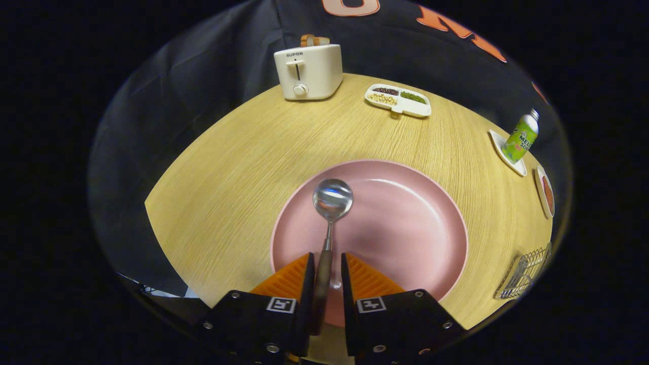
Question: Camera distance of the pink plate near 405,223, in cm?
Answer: about 17.2 centimeters

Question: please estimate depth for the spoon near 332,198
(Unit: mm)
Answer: about 178 millimeters

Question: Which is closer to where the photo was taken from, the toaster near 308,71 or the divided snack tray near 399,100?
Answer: the toaster

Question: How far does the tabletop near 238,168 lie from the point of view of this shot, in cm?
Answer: about 24.1 centimeters

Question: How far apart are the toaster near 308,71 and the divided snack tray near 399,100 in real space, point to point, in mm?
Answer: about 225 millimeters

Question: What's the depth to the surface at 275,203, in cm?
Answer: about 20.3 centimeters

